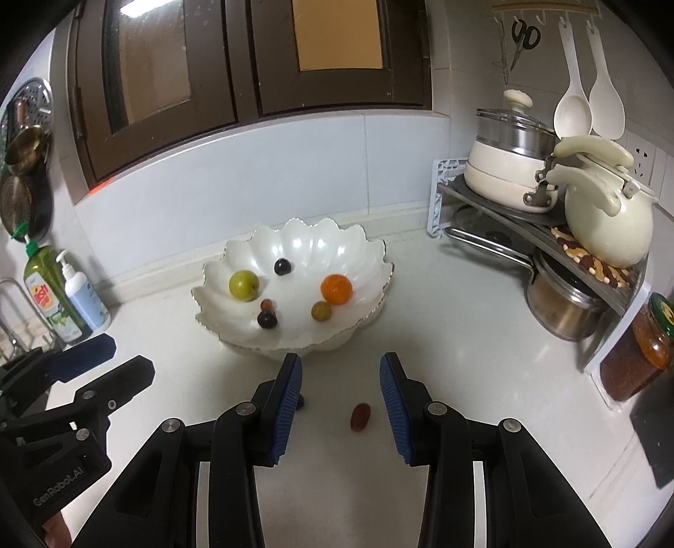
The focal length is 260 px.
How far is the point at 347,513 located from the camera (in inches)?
6.87

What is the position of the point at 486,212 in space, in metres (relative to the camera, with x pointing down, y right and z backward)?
(-0.117, 0.219, -0.336)

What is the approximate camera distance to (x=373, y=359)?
12.21 inches

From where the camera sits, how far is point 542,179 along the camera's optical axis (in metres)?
0.264

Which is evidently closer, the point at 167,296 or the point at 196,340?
the point at 196,340

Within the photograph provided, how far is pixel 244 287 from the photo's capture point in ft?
1.214

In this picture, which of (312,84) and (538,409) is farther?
(312,84)

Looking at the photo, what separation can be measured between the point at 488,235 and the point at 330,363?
394mm

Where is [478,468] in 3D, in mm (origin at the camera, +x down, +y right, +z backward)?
(183, 140, -191)

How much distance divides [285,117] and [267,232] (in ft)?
0.716

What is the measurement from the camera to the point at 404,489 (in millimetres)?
189

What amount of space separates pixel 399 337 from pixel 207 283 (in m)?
0.290

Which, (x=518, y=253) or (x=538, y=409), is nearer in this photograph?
(x=538, y=409)

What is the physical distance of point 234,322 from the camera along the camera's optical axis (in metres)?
0.349

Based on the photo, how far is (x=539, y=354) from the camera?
27.8 cm

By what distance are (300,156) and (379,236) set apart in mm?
229

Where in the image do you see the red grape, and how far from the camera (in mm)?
(361, 416), 242 mm

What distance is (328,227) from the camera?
446 mm
